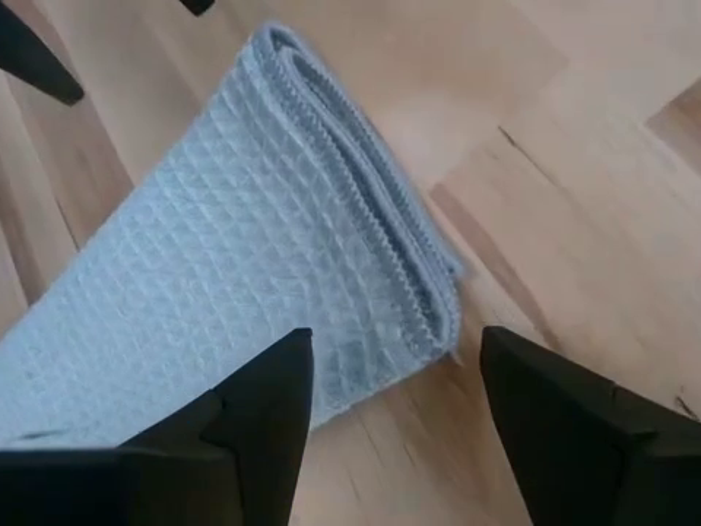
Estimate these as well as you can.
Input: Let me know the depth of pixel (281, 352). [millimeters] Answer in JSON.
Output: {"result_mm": 89}
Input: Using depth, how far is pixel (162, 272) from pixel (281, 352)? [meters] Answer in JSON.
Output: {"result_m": 0.083}
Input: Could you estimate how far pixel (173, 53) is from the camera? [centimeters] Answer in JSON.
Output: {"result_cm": 18.9}
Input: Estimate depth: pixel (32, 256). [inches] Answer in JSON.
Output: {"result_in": 8.9}
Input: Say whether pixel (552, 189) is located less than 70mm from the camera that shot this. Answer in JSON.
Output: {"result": false}
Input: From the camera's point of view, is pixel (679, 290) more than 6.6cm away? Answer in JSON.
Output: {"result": true}
